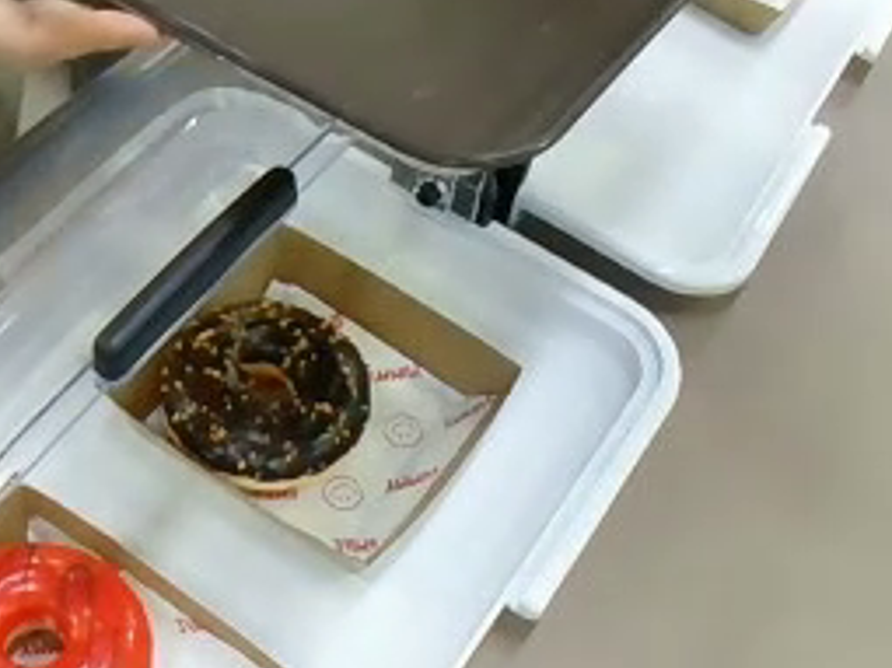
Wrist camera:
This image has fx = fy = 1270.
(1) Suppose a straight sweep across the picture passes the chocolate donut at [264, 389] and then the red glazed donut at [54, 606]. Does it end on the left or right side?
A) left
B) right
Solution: A
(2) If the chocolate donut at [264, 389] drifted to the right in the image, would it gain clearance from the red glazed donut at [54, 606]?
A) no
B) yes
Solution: B
